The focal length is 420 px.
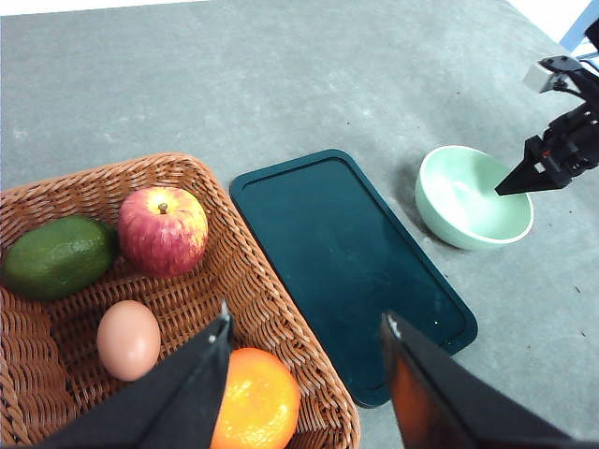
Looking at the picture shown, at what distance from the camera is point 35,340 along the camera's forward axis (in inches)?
12.13

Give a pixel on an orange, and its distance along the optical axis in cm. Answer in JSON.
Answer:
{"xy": [255, 400], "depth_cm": 28.6}

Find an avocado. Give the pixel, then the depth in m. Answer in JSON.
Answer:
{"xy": [58, 254], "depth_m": 0.315}

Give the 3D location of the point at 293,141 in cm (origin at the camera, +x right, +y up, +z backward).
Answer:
(-2.3, 10.4, -53.6)

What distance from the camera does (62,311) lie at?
34.2 centimetres

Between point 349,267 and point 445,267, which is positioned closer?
point 349,267

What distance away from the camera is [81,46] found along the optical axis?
538 millimetres

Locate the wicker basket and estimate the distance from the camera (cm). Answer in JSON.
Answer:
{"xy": [243, 281], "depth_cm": 36.3}

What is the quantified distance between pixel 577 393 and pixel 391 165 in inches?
12.70

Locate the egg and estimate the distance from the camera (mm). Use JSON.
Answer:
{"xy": [128, 339], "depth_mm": 304}

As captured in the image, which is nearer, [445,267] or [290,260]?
[290,260]

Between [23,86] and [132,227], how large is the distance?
11.20 inches

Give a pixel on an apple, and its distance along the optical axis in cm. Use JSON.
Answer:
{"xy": [162, 230], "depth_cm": 32.9}

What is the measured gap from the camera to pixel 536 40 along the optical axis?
0.879 meters

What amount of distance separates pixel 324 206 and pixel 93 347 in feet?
0.869

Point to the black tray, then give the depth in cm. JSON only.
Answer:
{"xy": [356, 253], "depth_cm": 45.7}

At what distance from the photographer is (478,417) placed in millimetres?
75

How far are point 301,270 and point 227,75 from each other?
30.8cm

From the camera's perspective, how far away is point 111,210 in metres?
0.385

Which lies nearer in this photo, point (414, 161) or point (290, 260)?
point (290, 260)

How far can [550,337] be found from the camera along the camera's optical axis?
462 mm

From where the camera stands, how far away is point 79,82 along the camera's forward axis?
0.501m

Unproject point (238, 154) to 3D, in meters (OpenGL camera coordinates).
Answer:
(-0.086, 0.081, -0.499)
